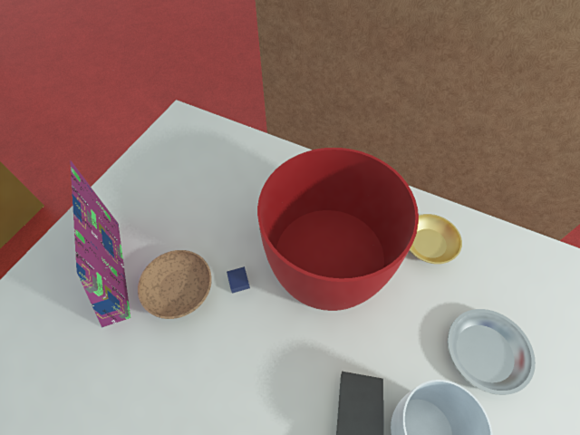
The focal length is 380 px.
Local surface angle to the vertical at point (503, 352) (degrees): 90
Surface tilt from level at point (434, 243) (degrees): 0
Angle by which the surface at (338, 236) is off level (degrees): 0
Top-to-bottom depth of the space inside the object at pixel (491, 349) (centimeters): 1.8
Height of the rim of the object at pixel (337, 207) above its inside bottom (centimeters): 12.6
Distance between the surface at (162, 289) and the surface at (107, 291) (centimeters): 8.5
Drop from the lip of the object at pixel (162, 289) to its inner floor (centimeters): 2.1
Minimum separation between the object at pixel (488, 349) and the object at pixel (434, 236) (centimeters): 6.9
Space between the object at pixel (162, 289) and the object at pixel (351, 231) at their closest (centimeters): 8.0
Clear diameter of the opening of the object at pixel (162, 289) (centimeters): 9.3
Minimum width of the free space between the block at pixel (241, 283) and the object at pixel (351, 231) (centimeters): 3.6
